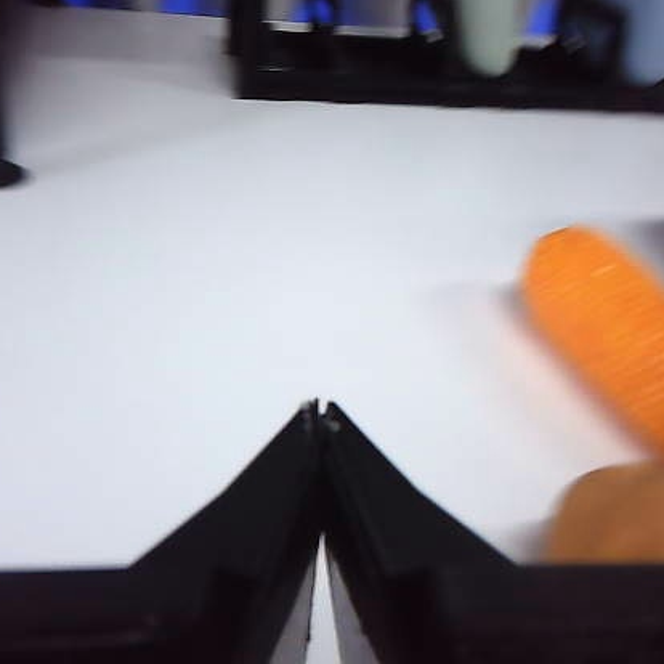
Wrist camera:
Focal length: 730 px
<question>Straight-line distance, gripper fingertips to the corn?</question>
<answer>19.7 cm</answer>
